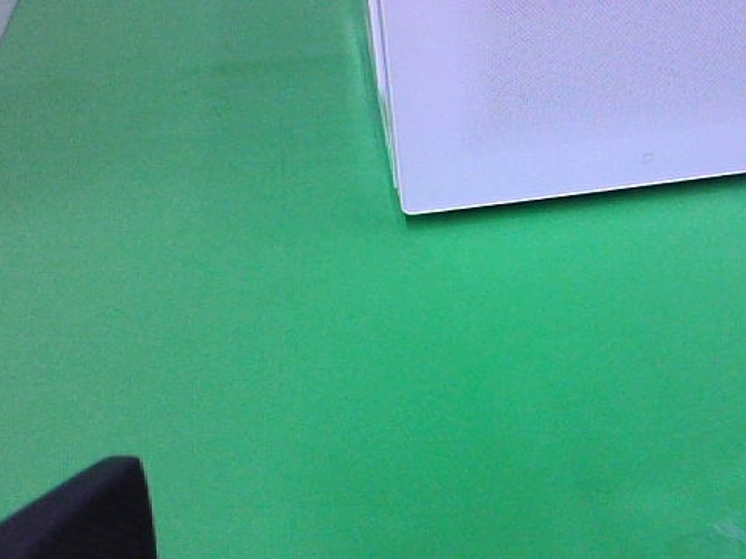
Where along the depth axis is the microwave @ <530, 86>, counting from the camera? Report lengths in meters. Just the number.

0.474

Determine the vertical component, in the gripper camera image, of the microwave @ <530, 86>'s offset from the gripper's pointing line. Report lengths in meters. Just the number. Use signs: + is up.

+0.035

Would lining up on the microwave @ <530, 86> mean heading right? Return a boolean.

True

